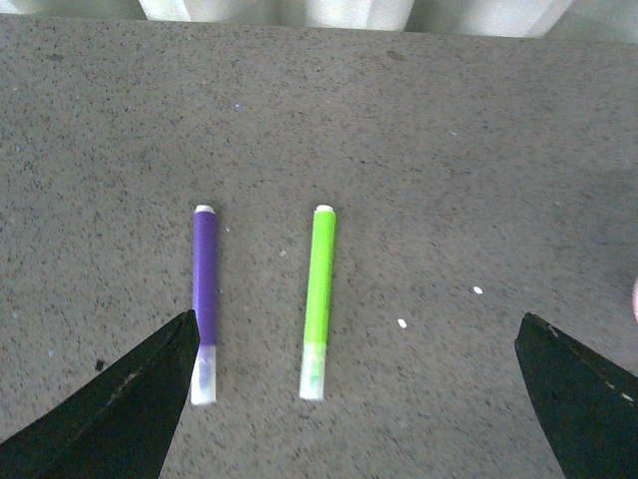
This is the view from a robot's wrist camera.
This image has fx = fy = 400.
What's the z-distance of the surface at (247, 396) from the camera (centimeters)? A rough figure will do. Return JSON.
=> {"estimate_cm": 26}
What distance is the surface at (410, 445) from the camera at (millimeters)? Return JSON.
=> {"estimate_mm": 261}
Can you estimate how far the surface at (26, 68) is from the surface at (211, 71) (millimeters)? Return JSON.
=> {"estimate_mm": 153}
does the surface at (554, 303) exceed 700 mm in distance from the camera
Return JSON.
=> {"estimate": false}
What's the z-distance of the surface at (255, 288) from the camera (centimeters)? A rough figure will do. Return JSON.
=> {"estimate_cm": 29}
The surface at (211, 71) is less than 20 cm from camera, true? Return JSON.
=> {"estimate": false}
